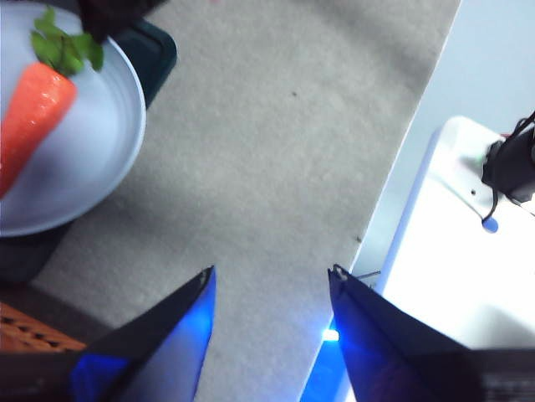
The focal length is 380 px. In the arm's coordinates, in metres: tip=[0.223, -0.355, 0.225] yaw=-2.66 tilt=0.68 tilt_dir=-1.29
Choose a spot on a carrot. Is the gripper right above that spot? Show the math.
Carrot: pixel (34, 109)
Where the gripper would land: (236, 305)
Offset right in the image ≈ -0.163 m
Offset up in the image ≈ 0.145 m
Image right, in the arm's axes = (cos(yaw), sin(yaw)) = (cos(-2.66), sin(-2.66)) = (-0.886, -0.463)
Image up, in the arm's axes = (-sin(yaw), cos(yaw)) = (0.463, -0.886)
Move = offset right * image right + offset up * image up = -0.163 * (-0.886, -0.463) + 0.145 * (0.463, -0.886) = (0.212, -0.053) m
New position = tip + move = (0.223, -0.355) + (0.212, -0.053) = (0.435, -0.408) m
Length of the move = sqrt(0.212^2 + (-0.053)^2) = 0.219 m
Lined up (within 0.02 m)? 0.219 >= 0.02, so no
